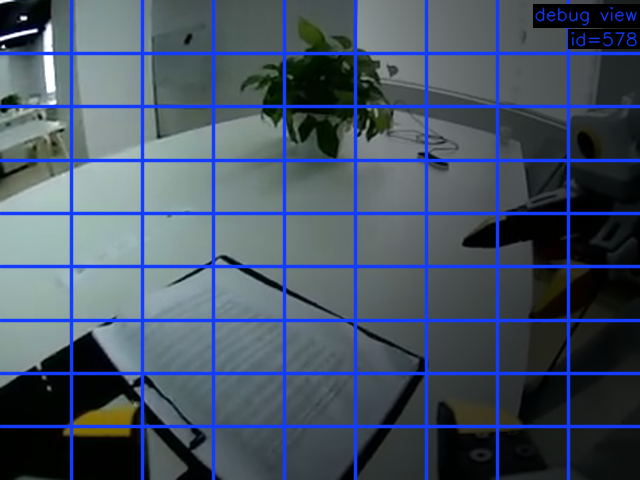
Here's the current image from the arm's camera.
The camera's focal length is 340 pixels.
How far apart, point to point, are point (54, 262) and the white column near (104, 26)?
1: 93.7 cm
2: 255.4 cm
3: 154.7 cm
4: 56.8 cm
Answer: 2
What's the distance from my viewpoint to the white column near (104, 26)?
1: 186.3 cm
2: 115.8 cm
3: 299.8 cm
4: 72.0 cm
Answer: 1
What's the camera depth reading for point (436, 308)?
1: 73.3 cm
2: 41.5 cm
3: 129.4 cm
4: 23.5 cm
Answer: 2
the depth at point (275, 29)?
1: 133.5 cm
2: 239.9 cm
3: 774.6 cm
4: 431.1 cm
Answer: 2
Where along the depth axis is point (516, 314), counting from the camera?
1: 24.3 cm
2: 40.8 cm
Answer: 2
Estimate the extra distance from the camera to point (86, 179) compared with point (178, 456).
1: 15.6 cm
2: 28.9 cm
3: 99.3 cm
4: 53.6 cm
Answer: 4
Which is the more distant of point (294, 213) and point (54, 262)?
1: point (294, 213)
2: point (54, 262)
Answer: 1
